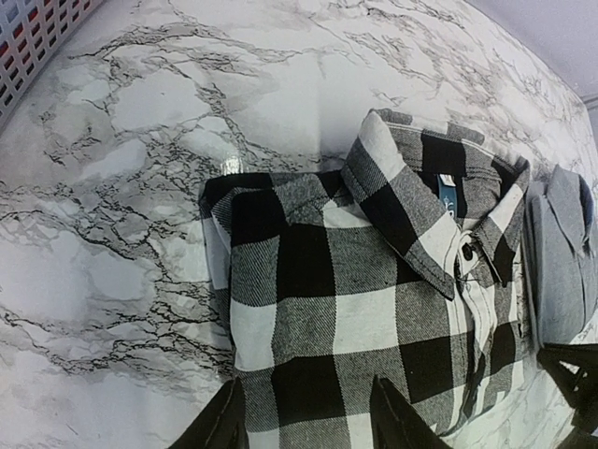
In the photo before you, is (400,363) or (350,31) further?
(350,31)

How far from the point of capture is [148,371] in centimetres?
14.8

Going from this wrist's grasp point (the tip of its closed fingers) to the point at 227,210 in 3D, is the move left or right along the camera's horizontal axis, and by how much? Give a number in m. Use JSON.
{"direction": "left", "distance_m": 0.039}

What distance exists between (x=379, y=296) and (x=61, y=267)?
174mm

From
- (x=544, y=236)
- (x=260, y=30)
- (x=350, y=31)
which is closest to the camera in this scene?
(x=260, y=30)

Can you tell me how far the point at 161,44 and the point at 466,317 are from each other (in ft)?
0.867

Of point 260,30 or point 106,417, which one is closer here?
point 106,417

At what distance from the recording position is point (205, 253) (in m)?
0.167

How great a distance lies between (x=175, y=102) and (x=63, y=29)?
88mm

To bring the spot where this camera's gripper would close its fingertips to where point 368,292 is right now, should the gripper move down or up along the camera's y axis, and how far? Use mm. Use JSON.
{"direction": "up", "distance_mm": 21}

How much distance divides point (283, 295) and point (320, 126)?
117 millimetres

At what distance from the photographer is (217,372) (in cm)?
16.3

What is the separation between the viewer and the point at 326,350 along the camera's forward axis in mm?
157

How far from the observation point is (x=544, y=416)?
12.32 inches

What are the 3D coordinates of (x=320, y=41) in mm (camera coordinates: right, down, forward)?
(11, -144, 210)

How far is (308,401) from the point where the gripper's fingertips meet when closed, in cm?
6.3

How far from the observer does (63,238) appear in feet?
0.446

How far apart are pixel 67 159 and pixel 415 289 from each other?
213 millimetres

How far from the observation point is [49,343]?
126 millimetres

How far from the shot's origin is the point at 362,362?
15.8 centimetres

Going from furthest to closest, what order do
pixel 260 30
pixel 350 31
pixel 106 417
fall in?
pixel 350 31 > pixel 260 30 > pixel 106 417

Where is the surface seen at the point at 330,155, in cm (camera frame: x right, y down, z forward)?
(1.7, -4.9, 20.4)

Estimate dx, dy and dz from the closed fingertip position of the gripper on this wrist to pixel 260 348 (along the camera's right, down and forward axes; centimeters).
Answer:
(-2.1, 0.0, 4.3)

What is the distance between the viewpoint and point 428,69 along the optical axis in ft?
0.841

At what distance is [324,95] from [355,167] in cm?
7.3

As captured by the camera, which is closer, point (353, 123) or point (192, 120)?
point (192, 120)

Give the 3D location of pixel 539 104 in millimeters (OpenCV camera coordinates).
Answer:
(357, -192, 362)
